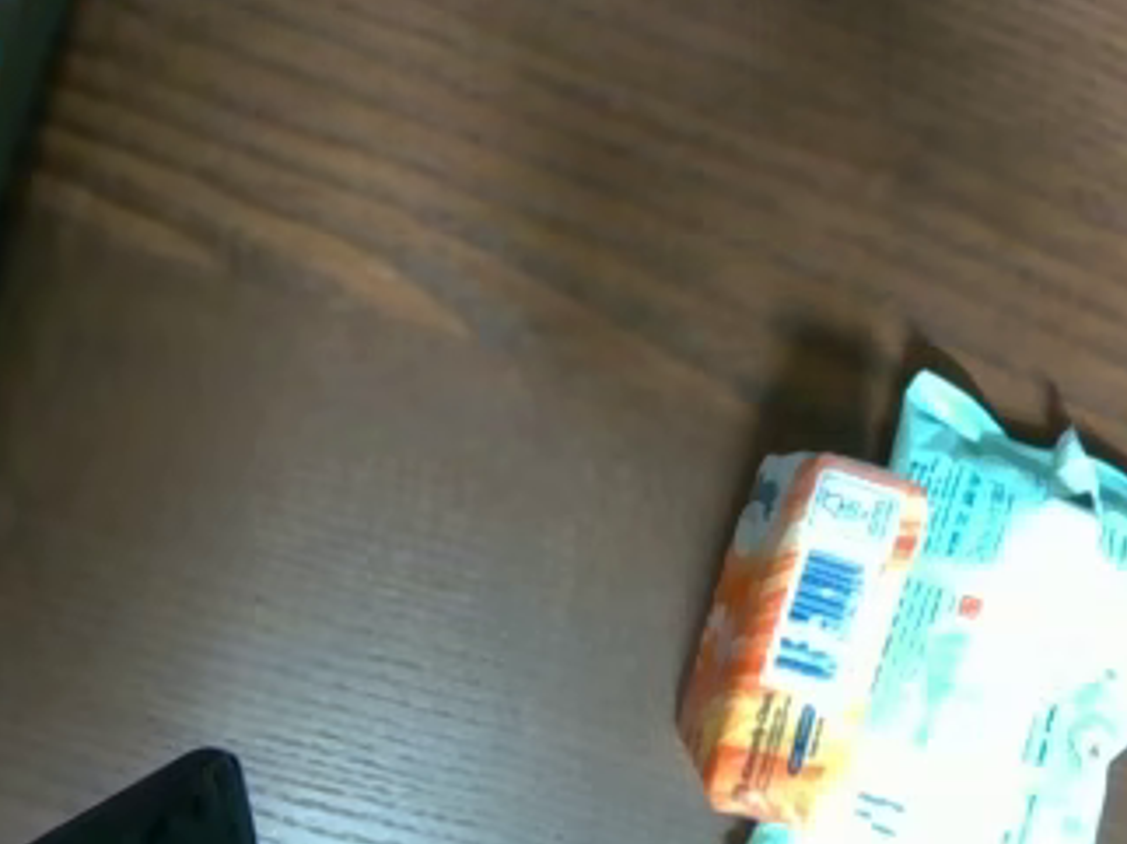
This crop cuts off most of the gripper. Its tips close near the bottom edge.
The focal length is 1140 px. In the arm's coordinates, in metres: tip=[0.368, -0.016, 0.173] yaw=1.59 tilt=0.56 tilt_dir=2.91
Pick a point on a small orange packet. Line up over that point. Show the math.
Small orange packet: at (831, 527)
Going straight down, the gripper lands at: (591, 619)
Offset right in the picture ≈ 0.045 m
Offset up in the picture ≈ 0.023 m
Picture right, in the arm's axes = (cos(yaw), sin(yaw)) = (cos(1.59), sin(1.59)) = (-0.019, 1.000)
Picture up, in the arm's axes = (-sin(yaw), cos(yaw)) = (-1.000, -0.019)
Move = offset right × picture right + offset up × picture up = 0.045 × (-0.019, 1.000) + 0.023 × (-1.000, -0.019) = (-0.024, 0.045) m
Goal = tip + move = (0.368, -0.016) + (-0.024, 0.045) = (0.344, 0.029) m
Length of the move = √((-0.024)² + 0.045²) = 0.051 m
Already lined up (within 0.02 m)? 0.051 ≥ 0.02, so no
